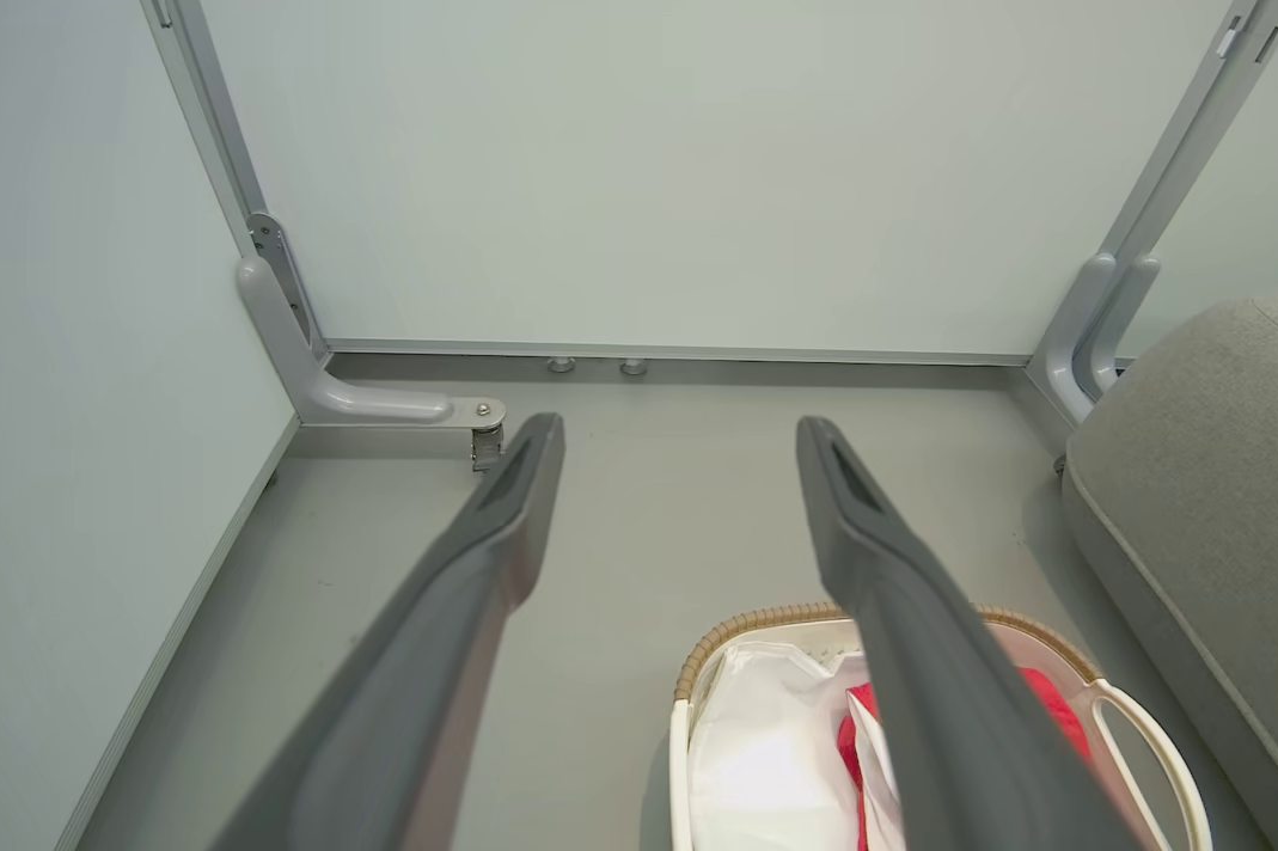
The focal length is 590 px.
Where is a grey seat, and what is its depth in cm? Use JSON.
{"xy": [1243, 494], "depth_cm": 41.1}
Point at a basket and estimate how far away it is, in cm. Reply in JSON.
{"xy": [808, 625], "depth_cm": 40.7}
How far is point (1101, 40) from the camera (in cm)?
54.0
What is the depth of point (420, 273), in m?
0.644
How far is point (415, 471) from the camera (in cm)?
65.8
